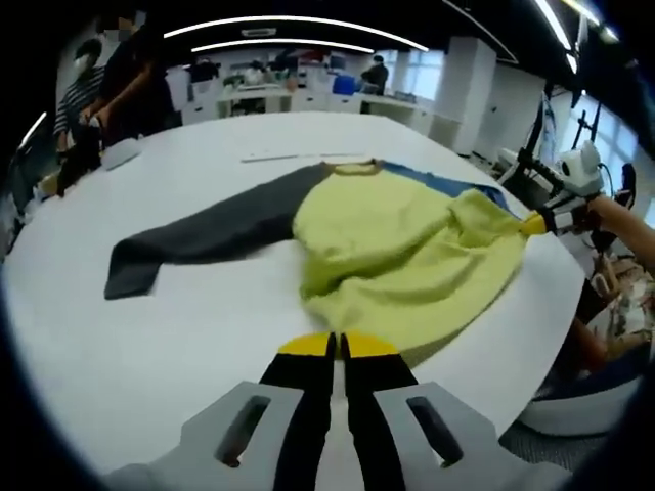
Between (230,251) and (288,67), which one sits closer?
(230,251)

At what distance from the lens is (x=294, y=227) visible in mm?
264

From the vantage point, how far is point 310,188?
356mm

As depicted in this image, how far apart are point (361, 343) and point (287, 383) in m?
0.044

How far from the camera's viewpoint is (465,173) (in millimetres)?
559

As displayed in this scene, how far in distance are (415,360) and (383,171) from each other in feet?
1.214

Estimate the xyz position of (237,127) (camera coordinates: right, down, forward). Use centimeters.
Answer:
(-36.3, -41.9, 66.0)

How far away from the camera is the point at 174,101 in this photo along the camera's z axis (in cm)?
140.5

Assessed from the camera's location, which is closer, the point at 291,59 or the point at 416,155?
the point at 416,155

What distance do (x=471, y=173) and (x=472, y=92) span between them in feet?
12.227

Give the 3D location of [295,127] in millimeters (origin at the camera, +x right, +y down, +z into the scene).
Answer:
(-143, -396, 671)

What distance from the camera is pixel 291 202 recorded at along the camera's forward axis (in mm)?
319

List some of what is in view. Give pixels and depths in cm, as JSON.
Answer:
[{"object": "garment", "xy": [409, 246], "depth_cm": 22.9}]

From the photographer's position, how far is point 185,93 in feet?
4.670

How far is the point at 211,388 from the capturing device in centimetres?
12.7

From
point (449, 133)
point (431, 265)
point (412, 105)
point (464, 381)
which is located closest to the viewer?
point (464, 381)

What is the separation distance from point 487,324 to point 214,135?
2.752ft

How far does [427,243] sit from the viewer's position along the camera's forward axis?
239 millimetres
